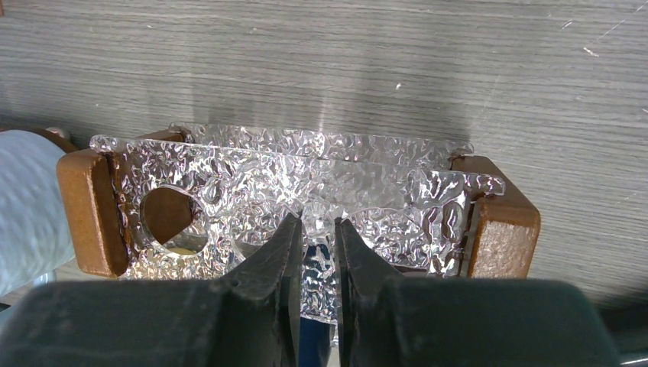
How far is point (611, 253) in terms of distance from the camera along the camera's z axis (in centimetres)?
20.0

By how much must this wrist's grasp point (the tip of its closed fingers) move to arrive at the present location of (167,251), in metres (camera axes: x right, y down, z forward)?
(-0.075, 0.016, 0.012)

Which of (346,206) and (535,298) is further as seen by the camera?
(346,206)

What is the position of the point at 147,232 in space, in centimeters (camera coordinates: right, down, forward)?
(-8.6, 2.3, 15.9)

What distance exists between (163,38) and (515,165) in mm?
235

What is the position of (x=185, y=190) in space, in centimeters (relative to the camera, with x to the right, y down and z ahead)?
(-6.5, 0.3, 15.2)

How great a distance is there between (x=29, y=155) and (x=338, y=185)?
0.689ft

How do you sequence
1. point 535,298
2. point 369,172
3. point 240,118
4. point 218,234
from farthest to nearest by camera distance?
point 240,118 > point 218,234 > point 369,172 > point 535,298

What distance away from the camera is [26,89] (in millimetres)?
255

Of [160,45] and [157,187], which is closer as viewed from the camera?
[157,187]

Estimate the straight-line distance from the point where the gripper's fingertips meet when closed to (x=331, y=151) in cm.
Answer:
6.2

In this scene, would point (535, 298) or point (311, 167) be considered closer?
point (535, 298)

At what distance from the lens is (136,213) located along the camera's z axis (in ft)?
0.512

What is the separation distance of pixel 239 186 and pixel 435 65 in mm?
126

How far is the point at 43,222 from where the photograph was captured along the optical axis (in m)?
0.205

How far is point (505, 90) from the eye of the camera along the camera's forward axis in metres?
0.181

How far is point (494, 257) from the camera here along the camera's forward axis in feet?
0.410

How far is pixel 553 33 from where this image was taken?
16.6 centimetres

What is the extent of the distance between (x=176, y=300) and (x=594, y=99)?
218 millimetres

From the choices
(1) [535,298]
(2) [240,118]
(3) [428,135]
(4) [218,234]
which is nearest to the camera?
(1) [535,298]

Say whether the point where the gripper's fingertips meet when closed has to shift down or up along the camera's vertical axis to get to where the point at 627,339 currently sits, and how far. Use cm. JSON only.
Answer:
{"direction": "down", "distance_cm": 7.3}

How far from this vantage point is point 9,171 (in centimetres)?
19.7

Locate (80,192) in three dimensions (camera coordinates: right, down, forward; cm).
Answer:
(-10.5, 0.3, 14.0)

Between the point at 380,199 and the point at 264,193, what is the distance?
50 millimetres

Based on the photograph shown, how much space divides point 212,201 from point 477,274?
117 millimetres

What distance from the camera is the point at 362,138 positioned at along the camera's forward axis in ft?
0.644

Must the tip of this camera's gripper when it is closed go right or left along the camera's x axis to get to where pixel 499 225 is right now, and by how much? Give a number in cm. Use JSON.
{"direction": "right", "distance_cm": 6.7}
